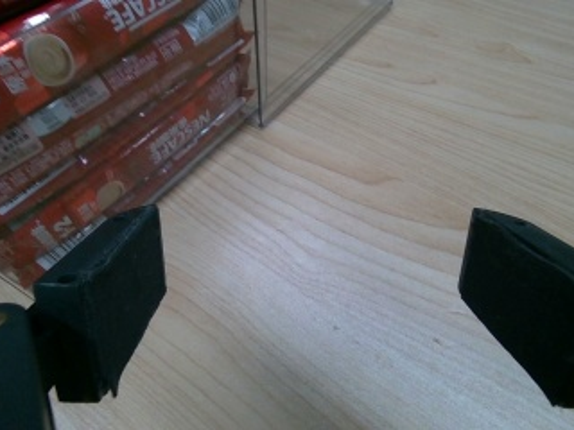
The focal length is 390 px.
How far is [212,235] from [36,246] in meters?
0.07

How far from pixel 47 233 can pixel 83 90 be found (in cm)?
5.8

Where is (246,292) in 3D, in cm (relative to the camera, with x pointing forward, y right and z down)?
(16.9, -1.8, 3.4)

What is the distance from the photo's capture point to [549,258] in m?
0.07

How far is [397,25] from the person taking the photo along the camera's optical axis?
0.31 m

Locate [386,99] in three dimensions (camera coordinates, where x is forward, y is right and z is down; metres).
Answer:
(0.253, 0.064, -0.075)

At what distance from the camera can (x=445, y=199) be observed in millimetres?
202

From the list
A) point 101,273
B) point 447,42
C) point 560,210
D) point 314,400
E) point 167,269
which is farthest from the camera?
point 447,42

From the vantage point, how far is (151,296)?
0.296ft

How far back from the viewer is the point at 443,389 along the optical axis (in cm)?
14.7

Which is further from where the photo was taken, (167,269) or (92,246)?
(167,269)

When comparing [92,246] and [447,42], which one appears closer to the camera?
[92,246]

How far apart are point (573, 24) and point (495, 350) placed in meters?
0.30

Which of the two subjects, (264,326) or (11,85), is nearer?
(11,85)

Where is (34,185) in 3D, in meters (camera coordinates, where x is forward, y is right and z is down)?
(0.136, -0.090, -0.011)

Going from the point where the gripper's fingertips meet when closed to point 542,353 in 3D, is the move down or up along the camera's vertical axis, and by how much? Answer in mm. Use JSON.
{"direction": "down", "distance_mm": 18}

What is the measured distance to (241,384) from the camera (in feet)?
0.48

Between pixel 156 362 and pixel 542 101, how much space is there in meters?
0.27

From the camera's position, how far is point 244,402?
143 mm

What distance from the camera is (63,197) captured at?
0.15m

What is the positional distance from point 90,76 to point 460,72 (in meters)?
0.24

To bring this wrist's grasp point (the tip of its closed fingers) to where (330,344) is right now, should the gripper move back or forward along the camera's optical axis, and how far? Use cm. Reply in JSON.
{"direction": "forward", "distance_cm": 4.4}

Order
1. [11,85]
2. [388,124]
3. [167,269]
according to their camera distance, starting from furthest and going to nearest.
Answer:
[388,124] > [167,269] > [11,85]

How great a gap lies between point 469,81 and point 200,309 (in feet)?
0.76

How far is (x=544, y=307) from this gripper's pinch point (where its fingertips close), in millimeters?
58

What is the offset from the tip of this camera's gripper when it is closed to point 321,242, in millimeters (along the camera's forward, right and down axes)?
(73, 10, 5)

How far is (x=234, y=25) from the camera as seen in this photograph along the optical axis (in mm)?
180
